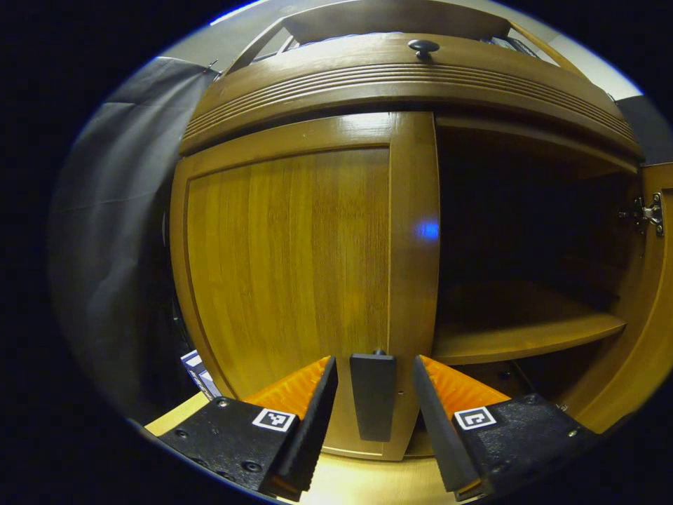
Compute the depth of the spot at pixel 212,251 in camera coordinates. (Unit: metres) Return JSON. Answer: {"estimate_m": 0.196}
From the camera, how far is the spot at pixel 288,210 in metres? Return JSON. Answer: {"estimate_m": 0.165}
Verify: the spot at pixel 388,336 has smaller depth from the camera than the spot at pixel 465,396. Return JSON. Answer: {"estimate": false}
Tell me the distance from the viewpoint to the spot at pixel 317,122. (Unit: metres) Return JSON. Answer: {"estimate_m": 0.147}
